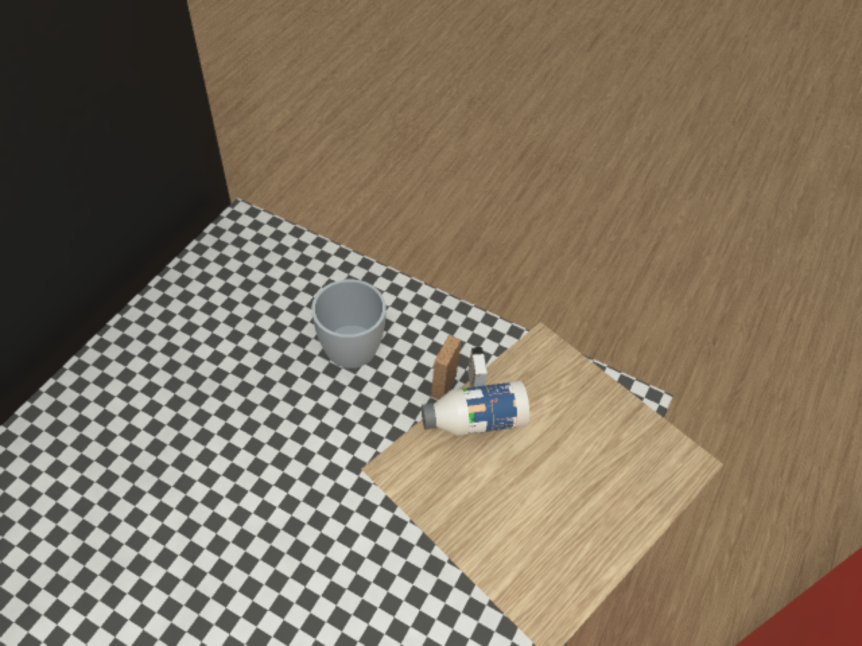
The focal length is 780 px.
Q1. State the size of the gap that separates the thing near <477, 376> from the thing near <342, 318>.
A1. 0.111 meters.

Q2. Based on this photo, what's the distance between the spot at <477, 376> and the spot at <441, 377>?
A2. 0.044 meters.

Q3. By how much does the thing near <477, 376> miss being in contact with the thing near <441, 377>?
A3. 0.015 meters.

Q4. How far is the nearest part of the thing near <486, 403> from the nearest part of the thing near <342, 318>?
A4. 0.096 meters.

